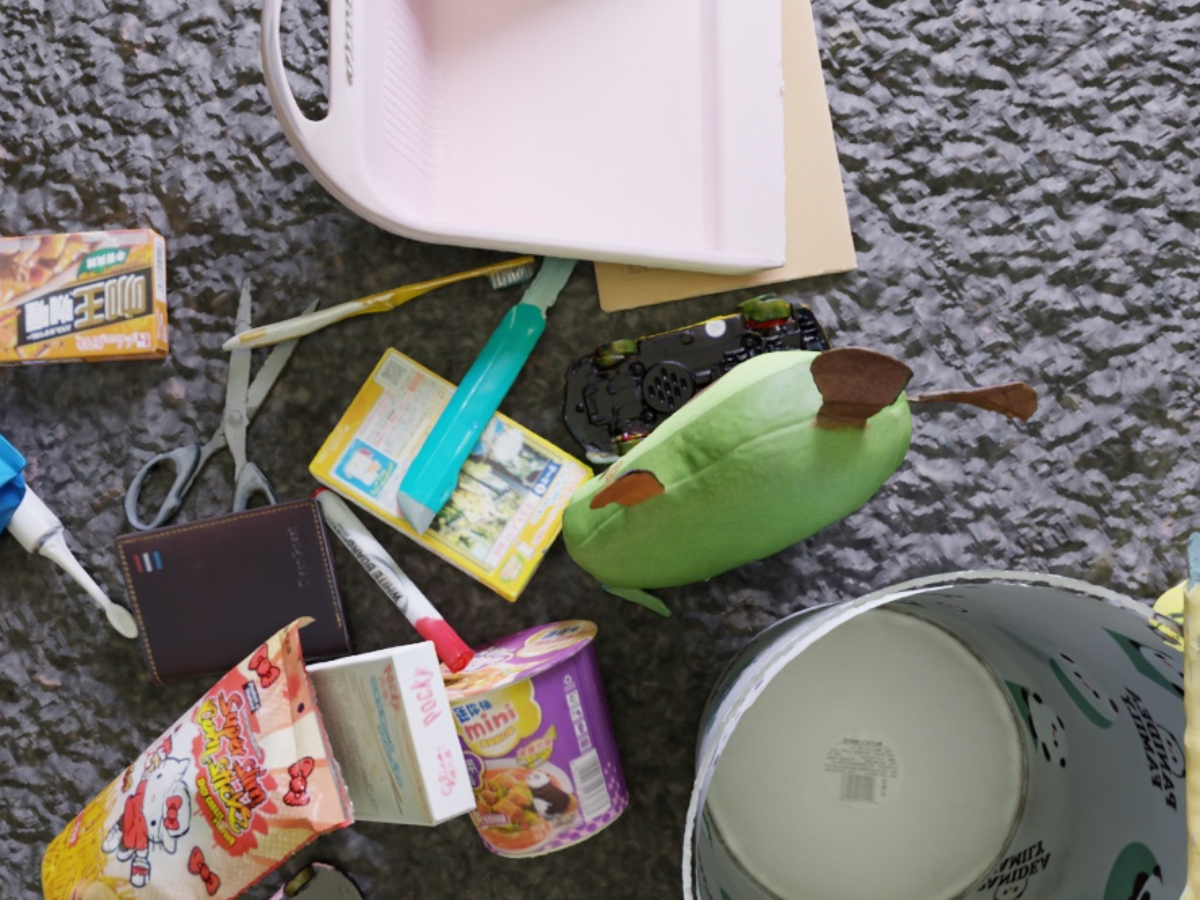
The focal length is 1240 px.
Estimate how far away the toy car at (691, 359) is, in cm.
69.7
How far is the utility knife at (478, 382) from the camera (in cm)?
69.9
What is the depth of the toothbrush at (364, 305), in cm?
73.0
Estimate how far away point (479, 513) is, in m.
0.693
